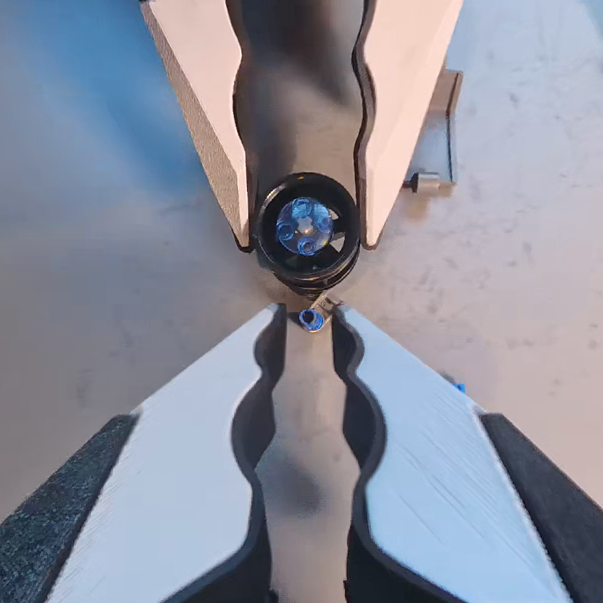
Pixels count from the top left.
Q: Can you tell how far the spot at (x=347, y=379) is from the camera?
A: The camera is 4.8 in from the spot at (x=347, y=379).
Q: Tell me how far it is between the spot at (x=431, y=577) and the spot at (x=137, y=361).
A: I'd say 5.1 in.
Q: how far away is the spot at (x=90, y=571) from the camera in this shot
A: Roughly 2.6 in.
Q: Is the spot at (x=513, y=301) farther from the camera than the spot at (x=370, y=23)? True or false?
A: True.
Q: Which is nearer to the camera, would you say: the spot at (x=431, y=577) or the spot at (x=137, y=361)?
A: The spot at (x=431, y=577) is nearer the lens.
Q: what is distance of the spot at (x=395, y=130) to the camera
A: About 5.6 in from the camera.
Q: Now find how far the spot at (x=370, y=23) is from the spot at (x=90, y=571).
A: 5.2 in or so.
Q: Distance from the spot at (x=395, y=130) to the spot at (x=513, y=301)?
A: It's about 2.9 in.
